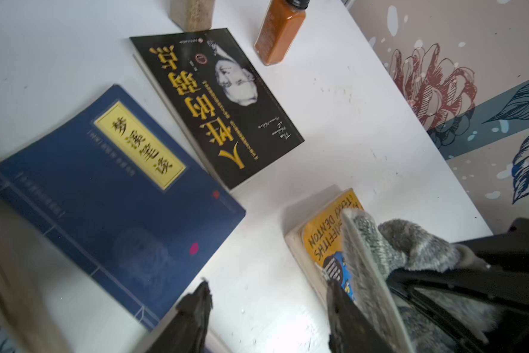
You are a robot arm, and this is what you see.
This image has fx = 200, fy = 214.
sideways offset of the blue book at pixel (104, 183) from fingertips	Left: 0.156 m.
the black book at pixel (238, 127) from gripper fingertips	0.210 m.
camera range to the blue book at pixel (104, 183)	0.194 m.
